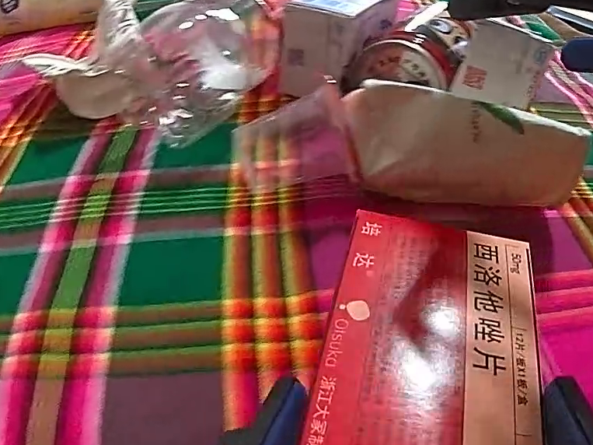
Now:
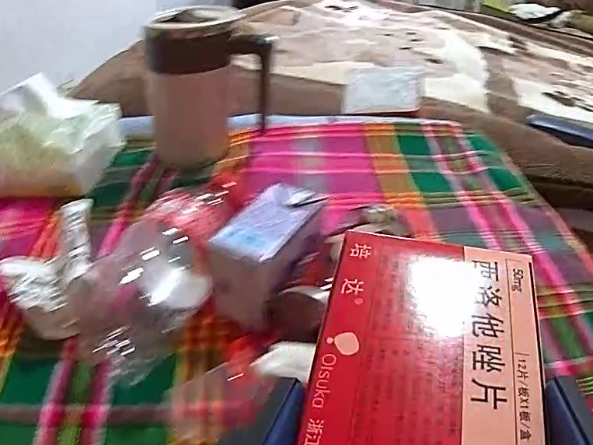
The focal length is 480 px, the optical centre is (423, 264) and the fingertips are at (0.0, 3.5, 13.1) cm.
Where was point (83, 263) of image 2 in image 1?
[134, 31]
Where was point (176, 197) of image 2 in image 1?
out of view
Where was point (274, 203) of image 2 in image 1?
out of view
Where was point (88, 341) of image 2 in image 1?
[128, 114]
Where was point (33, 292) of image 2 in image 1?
[68, 70]
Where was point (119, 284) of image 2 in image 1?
[176, 44]
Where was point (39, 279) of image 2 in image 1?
[71, 69]
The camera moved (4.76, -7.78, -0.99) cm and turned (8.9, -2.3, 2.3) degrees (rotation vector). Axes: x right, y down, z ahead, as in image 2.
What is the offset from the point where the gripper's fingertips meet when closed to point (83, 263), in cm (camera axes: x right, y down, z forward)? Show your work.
In image 1: (134, 31)
Lens distortion: too large to triangulate
Estimated depth: about 21.5 cm
Right of the camera: about -18.6 cm
Down from the camera: about -0.1 cm
Offset = (right, down, depth) - fingertips = (-18.6, -0.1, 21.5) - (0.0, 3.5, 13.1) = (-18.6, -3.6, 8.4) cm
Would the fingertips close on that exact spot? no
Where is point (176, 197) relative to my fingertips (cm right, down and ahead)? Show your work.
In image 1: out of view, so can't triangulate
Estimated depth: about 24.3 cm
Right of the camera: about -13.9 cm
Down from the camera: about -3.7 cm
Offset = (right, down, depth) - fingertips = (-13.9, -3.7, 24.3) - (0.0, 3.5, 13.1) = (-13.9, -7.2, 11.2) cm
Would the fingertips close on that exact spot? no
